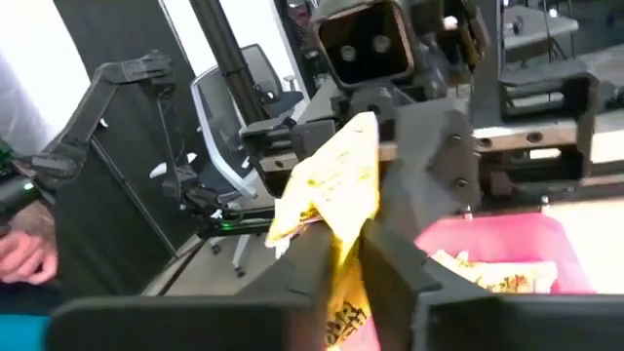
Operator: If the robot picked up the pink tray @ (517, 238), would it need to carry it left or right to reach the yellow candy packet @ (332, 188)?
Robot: left
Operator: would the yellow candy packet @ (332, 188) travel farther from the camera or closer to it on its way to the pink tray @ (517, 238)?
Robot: farther
